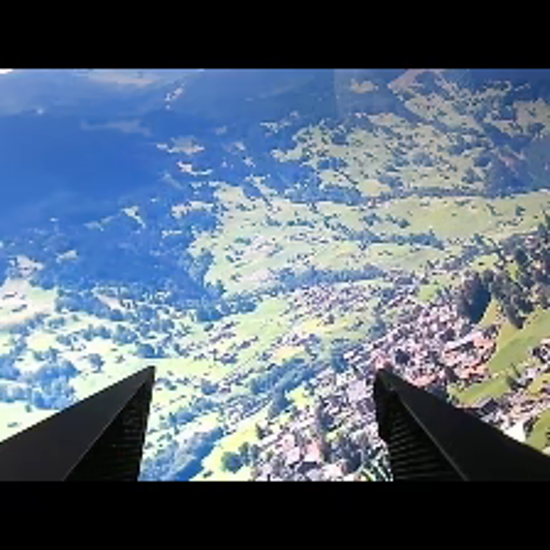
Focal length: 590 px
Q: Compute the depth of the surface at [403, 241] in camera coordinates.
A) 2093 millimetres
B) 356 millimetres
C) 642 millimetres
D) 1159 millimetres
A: C) 642 millimetres
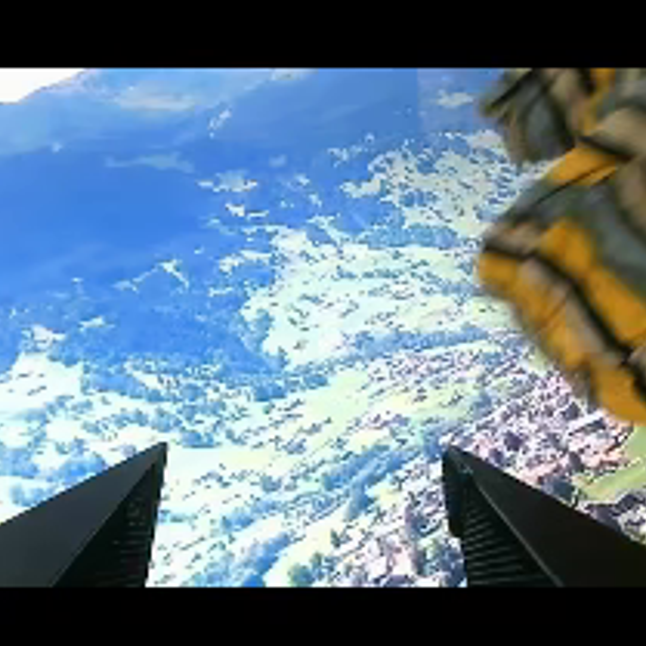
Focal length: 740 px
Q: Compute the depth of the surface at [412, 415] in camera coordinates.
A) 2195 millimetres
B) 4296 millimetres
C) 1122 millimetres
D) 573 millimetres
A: D) 573 millimetres
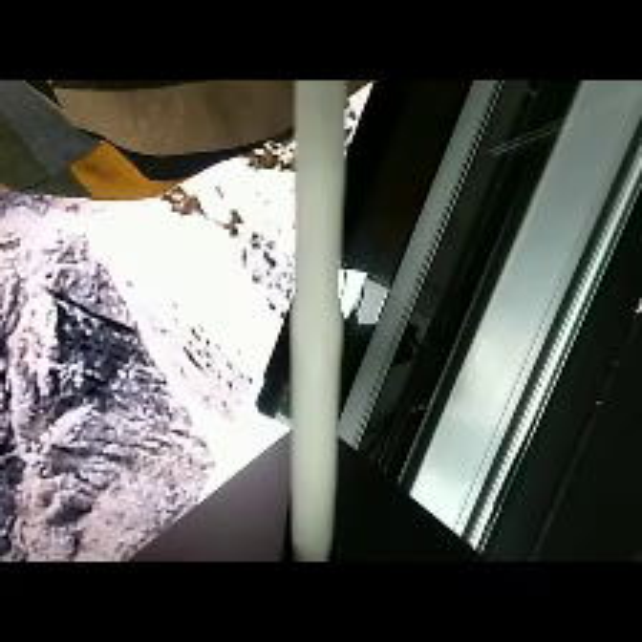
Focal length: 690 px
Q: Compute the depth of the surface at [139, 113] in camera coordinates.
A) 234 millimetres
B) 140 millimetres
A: A) 234 millimetres
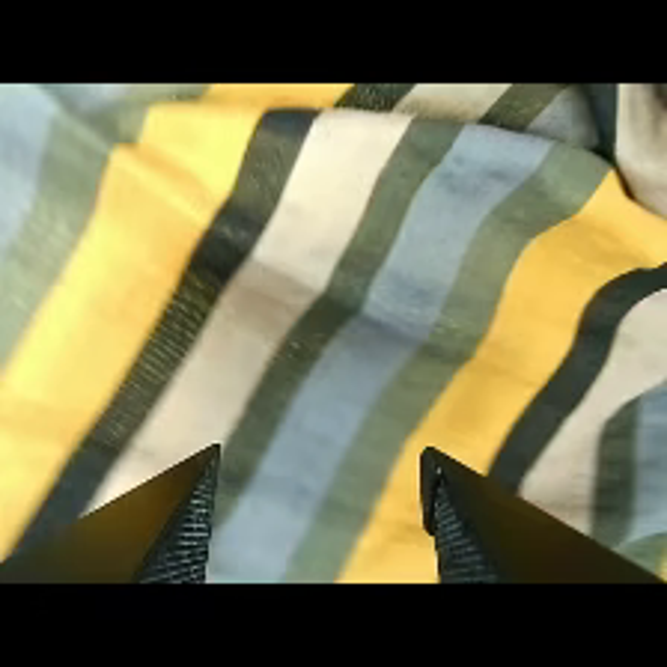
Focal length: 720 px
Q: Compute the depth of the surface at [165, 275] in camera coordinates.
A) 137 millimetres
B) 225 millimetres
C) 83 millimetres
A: B) 225 millimetres
